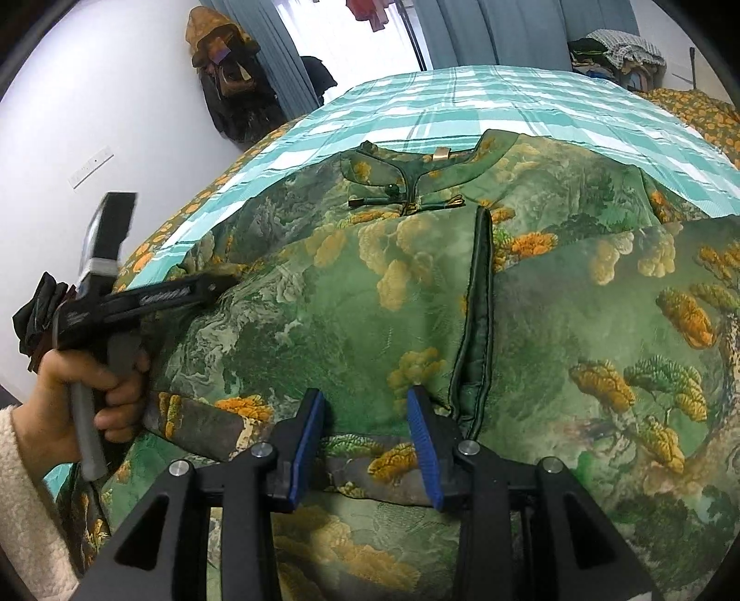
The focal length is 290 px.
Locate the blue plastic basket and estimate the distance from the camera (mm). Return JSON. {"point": null, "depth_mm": null}
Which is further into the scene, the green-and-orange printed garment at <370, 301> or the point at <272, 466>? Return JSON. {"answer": "green-and-orange printed garment at <370, 301>"}
